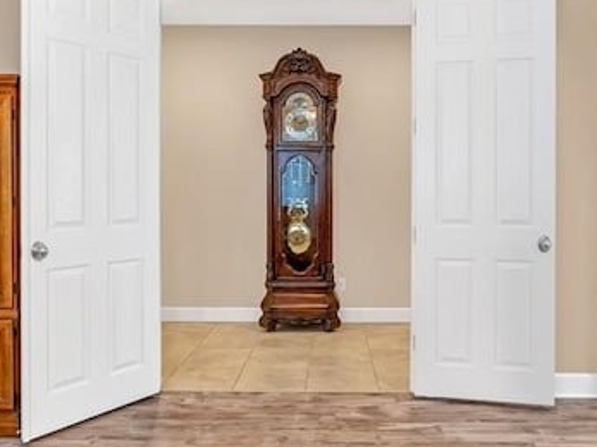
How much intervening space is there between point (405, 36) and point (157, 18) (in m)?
3.01

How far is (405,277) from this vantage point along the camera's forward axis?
245 inches

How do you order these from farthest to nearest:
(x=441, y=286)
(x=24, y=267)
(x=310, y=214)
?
(x=310, y=214) > (x=441, y=286) > (x=24, y=267)

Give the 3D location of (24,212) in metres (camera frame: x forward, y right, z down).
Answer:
(3.05, -1.27, -0.05)

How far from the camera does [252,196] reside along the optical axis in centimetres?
622

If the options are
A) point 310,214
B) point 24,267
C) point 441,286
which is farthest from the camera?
point 310,214

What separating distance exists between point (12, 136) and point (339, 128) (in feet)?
11.6

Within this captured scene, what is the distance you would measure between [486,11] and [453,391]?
2.11 m

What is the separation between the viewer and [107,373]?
3.51 metres

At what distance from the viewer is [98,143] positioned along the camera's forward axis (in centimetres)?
342

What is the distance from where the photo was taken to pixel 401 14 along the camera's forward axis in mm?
5858

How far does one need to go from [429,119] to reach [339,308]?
2775 mm

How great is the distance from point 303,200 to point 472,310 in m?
2.29

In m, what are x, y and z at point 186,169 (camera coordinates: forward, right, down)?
(6.21, -1.05, -0.51)

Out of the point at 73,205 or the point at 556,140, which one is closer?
the point at 73,205

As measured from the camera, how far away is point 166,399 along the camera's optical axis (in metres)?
3.77

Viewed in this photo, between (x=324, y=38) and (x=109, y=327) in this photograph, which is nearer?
(x=109, y=327)

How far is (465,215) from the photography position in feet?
12.4

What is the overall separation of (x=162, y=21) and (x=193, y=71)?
1.72 ft

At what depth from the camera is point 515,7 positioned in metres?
3.67

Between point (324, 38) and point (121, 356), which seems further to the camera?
point (324, 38)

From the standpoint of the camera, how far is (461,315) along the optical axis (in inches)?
150

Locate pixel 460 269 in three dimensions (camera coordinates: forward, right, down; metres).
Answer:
(3.79, 0.90, 0.25)
